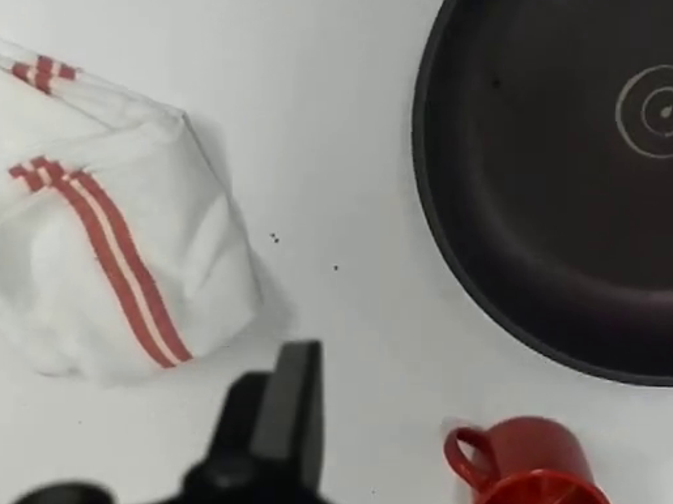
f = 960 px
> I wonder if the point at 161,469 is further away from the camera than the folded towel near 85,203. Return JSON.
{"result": true}
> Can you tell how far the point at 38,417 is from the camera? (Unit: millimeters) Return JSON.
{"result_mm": 679}
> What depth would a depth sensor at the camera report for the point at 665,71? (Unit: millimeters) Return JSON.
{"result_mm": 560}
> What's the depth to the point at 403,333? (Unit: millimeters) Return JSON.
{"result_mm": 630}
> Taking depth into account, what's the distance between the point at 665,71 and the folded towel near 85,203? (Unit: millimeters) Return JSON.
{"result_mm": 351}
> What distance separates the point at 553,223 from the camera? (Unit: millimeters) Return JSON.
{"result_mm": 593}
